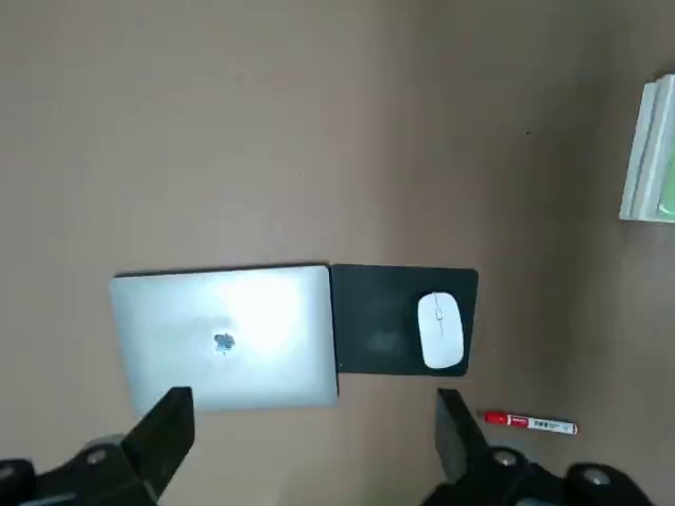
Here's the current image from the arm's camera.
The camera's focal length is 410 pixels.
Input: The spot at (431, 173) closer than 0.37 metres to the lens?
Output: no
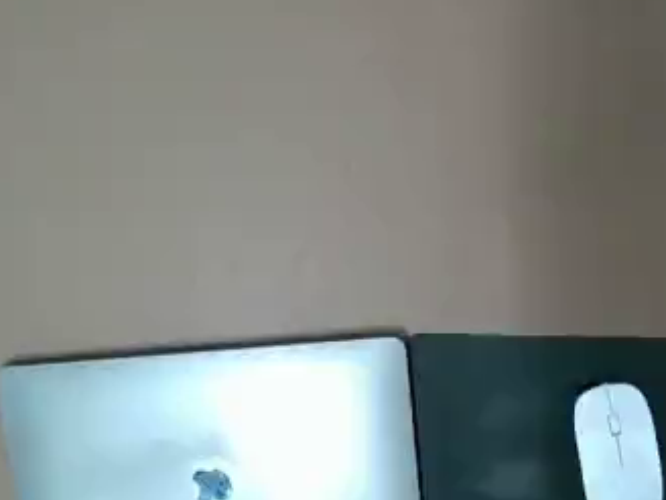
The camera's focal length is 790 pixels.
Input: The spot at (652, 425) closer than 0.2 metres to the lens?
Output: no
